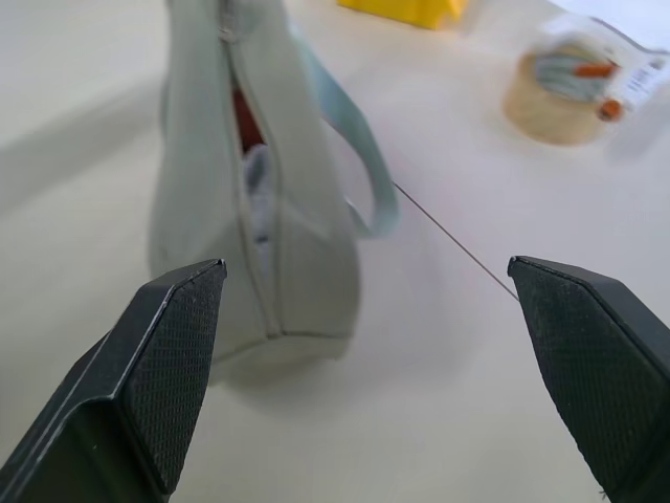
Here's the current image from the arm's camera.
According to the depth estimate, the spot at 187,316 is 78 millimetres from the camera.
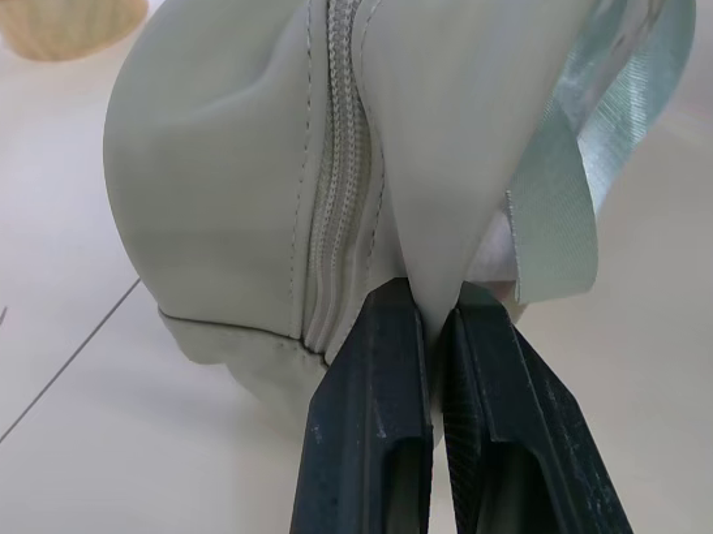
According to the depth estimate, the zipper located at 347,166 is 96 millimetres from the camera.
